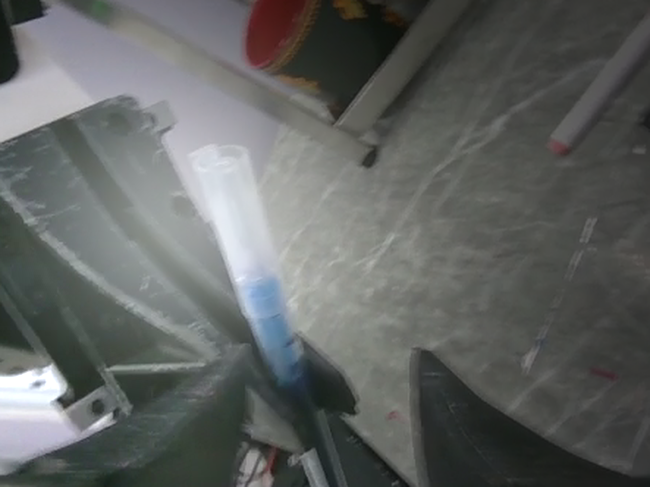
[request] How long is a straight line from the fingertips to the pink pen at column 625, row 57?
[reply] approx. 307 mm
